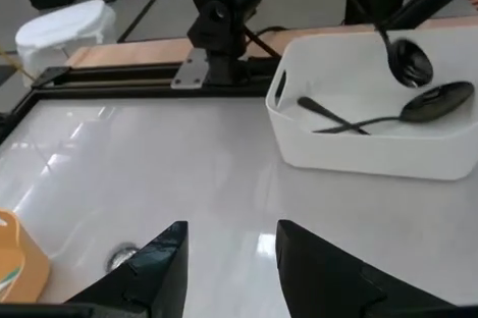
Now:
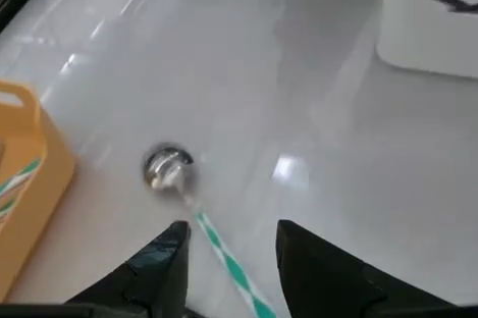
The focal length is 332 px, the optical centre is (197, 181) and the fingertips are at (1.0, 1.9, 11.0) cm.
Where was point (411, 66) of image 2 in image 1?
[306, 166]
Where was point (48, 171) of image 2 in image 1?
[27, 277]
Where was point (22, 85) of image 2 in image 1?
[6, 210]
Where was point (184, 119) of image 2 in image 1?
[141, 221]
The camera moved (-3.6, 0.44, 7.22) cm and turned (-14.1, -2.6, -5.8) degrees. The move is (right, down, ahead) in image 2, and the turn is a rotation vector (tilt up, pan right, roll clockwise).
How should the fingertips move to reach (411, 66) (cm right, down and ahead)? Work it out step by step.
In image 1: (306, 166)
Lens distortion: small
Corrected for the turn = (306, 166) rotated by (14.1, 2.6, 5.8) degrees = (333, 93)
Disparity in x = 333 - 411 = -78 px
Pixels from centre = 333 - 197 = 136 px
Depth = (focal length · move right - pixels from centre · move ahead) / disparity = (332 · (-3.6) - 136 · 7.22) / (-78) = (-1195.2 - 981.92) / (-78) = -2177.12 / (-78) = 27.9 cm
Right of the camera ≈ 18.3 cm
Down from the camera ≈ -9.8 cm
From the fingertips = (right, down, depth) - fingertips = (18.3, -9.8, 27.9) - (1.0, 1.9, 11.0) = (17.3, -11.7, 16.9) cm
If I closed now, would that point be between the fingertips? no
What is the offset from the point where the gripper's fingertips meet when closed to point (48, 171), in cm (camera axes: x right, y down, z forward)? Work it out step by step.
In image 1: (27, 277)
Lens distortion: small
Corrected for the turn = (27, 277) rotated by (14.1, 2.6, 5.8) degrees = (46, 176)
Disparity in y = 176 - 171 = 5 px, too small to triangulate
Depth by eye ≈ 26.0 cm
Right of the camera = (x - centre x) · depth / focal length = (48 - 197) · 26.0 / 332 = -11.7 cm
Down from the camera = (y - centre y) · depth / focal length = (171 - 181) · 26.0 / 332 = -0.8 cm
From the fingertips = (right, down, depth) - fingertips = (-11.7, -0.8, 26.0) - (1.0, 1.9, 11.0) = (-12.7, -2.7, 15.0) cm
If I closed now, would that point be between the fingertips? no
